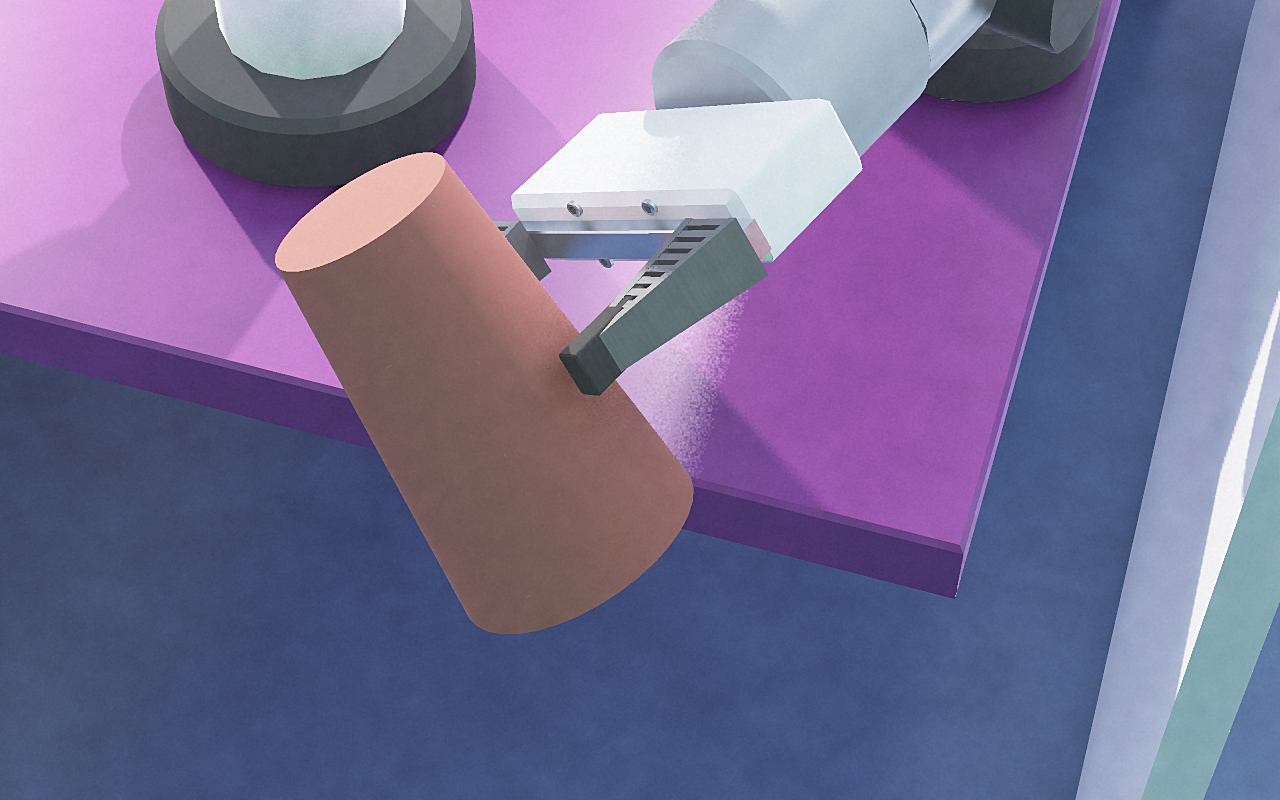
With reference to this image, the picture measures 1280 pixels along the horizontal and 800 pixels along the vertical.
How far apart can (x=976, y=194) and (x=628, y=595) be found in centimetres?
78.7

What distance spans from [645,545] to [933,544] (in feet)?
0.590

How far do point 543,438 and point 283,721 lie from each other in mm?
994

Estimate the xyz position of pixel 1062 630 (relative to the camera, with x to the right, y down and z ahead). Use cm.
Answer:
(29.0, 15.8, 159.3)

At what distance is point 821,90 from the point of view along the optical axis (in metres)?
0.649

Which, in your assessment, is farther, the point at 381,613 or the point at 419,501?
the point at 381,613

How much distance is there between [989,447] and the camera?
0.790 meters

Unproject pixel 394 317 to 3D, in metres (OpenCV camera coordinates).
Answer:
(-0.061, -0.021, 0.579)

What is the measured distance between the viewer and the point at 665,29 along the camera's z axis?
0.920m

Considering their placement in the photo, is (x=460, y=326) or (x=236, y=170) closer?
(x=460, y=326)

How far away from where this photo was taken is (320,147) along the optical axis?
84.4 cm

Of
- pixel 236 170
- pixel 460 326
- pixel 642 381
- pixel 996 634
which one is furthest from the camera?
pixel 996 634

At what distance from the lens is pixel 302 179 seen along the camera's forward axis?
856 mm

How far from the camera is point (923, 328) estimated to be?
0.822 m

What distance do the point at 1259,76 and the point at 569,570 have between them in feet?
3.068

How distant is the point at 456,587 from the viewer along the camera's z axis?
2.060 feet

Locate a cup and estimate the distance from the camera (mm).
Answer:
(480, 399), 588 mm

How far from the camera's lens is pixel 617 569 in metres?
0.610
